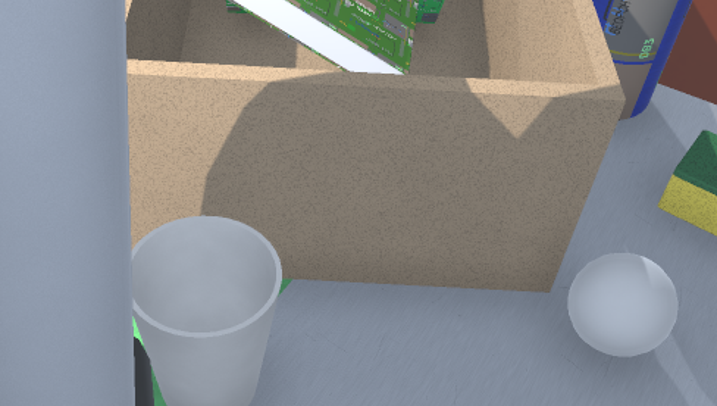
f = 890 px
- What's the depth of the ball at pixel (623, 305) in this frame? (Unit: mm)
- around 555 millimetres
- How far does the camera sit from the cup at pixel (204, 296)? (Unit: mm)
- around 543 millimetres
- the spot at pixel (575, 216) or the spot at pixel (509, 16) nearer to camera
- the spot at pixel (575, 216)
- Depth-wise, which is further back, the spot at pixel (66, 38) or the spot at pixel (134, 305)?
- the spot at pixel (134, 305)
- how far away is the spot at pixel (187, 125) from the camera in this shot
(Unit: mm)
- around 519 millimetres
